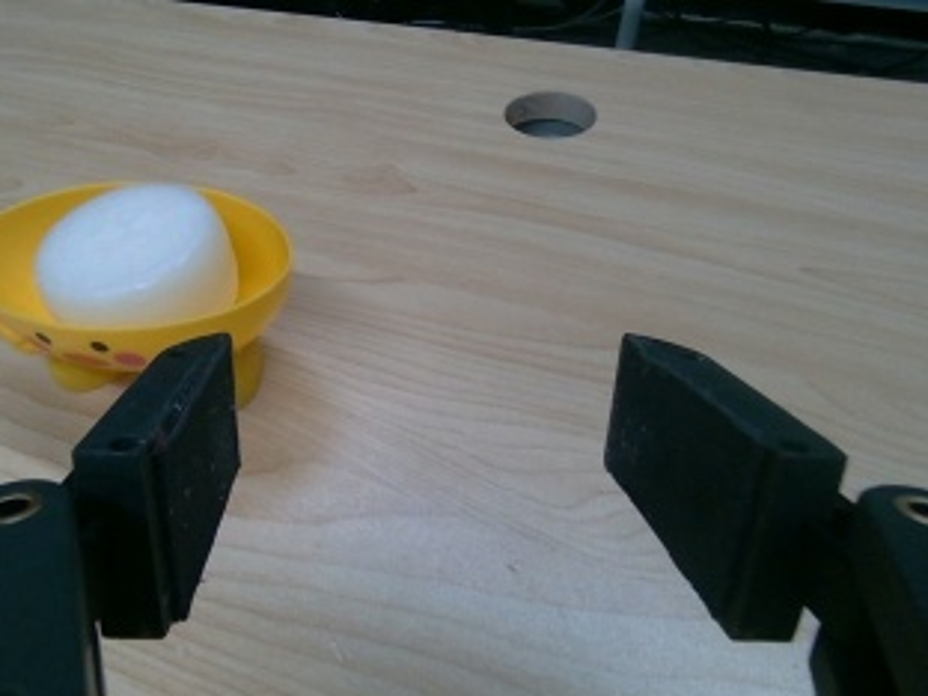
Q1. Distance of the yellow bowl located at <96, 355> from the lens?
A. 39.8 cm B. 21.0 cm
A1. B.

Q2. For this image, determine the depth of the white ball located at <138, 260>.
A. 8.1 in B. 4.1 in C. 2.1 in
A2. A.

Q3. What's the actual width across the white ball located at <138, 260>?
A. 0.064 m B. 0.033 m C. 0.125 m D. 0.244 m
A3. A.

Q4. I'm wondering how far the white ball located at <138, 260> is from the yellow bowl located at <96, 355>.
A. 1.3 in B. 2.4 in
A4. A.

